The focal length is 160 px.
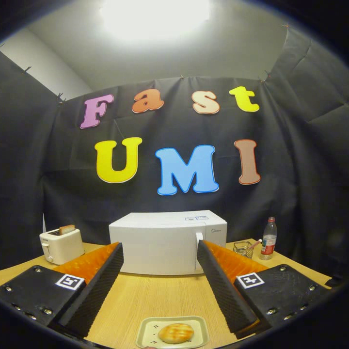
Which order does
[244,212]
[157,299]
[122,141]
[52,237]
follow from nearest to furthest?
[157,299] → [52,237] → [244,212] → [122,141]

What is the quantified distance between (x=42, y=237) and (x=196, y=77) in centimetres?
147.1

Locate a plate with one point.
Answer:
(148, 333)

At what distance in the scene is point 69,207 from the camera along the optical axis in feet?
2.703

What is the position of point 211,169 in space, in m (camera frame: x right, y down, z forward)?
(0.207, -0.037, 0.870)

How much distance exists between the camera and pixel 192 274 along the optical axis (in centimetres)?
47.9

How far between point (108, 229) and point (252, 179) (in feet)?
2.954

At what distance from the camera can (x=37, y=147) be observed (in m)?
0.761

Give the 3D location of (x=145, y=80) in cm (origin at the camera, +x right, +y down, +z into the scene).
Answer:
(-21.0, -84.7, 103.0)

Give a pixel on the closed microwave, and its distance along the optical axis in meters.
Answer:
(162, 242), 0.475 meters

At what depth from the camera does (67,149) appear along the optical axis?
910 mm

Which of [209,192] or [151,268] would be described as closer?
[151,268]

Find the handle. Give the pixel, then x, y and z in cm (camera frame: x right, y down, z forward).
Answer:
(199, 236), at (8.2, 22.4, 46.3)

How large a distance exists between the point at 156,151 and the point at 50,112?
3.132ft

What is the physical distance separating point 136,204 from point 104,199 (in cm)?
20.4

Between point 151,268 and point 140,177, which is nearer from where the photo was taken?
point 151,268

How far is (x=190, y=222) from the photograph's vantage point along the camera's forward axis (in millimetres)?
503

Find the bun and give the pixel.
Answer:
(176, 333)

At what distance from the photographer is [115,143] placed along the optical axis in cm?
92.8

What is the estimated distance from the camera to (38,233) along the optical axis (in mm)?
686

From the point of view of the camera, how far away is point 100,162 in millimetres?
904
